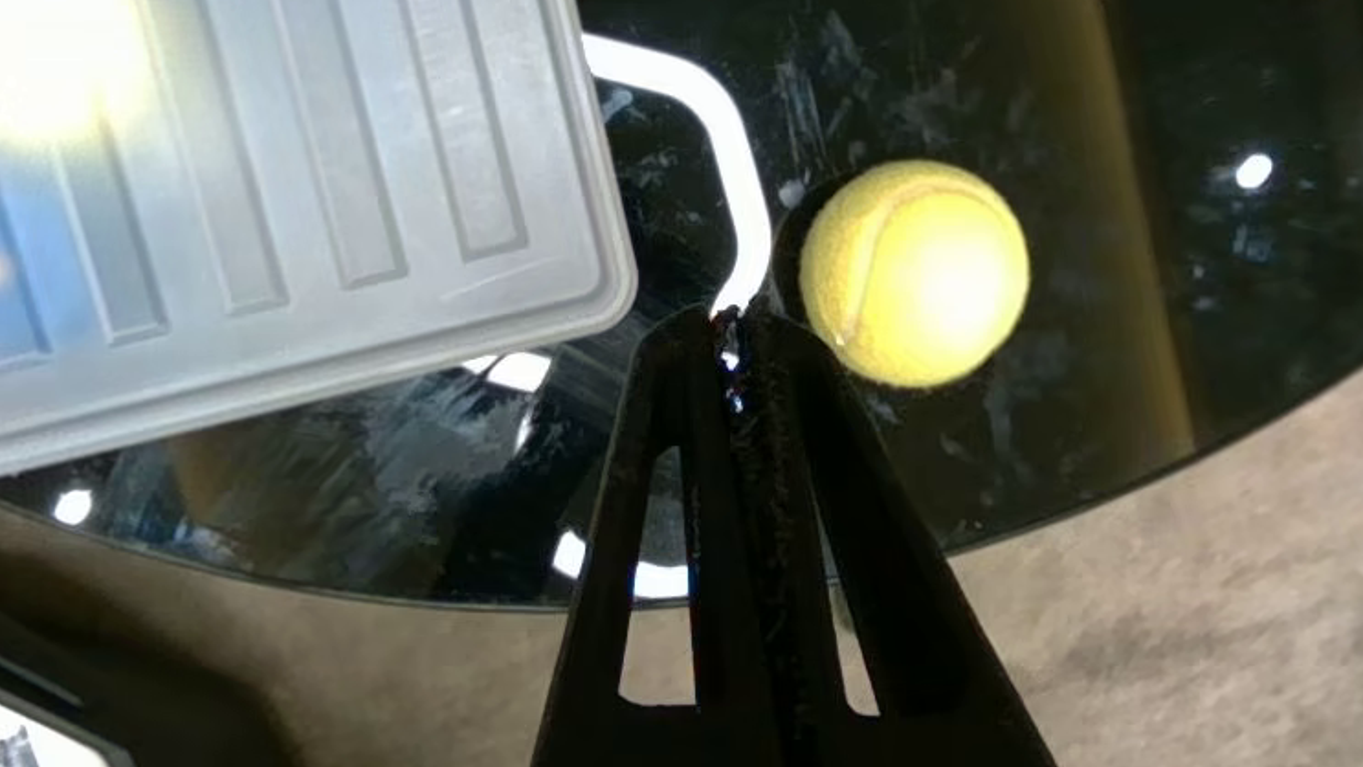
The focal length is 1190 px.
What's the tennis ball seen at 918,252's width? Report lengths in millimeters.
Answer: 62
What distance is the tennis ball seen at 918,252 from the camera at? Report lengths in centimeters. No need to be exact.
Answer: 32
